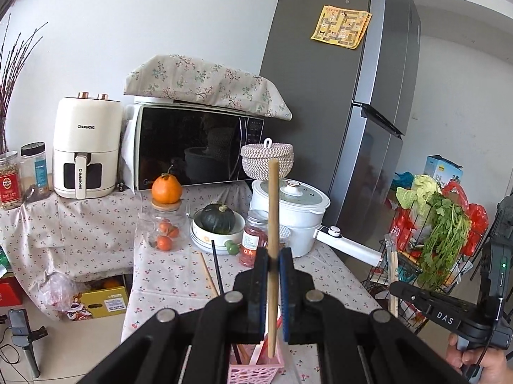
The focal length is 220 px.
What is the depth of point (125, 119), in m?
0.557
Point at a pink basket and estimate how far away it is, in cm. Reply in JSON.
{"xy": [260, 375], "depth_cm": 23.6}
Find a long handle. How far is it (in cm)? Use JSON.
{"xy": [273, 248], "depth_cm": 12.1}
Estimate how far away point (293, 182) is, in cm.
64.3
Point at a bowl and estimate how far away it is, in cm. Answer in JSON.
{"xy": [200, 234], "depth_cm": 54.2}
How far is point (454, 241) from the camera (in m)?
0.378
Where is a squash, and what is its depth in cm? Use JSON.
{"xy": [216, 218], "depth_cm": 56.7}
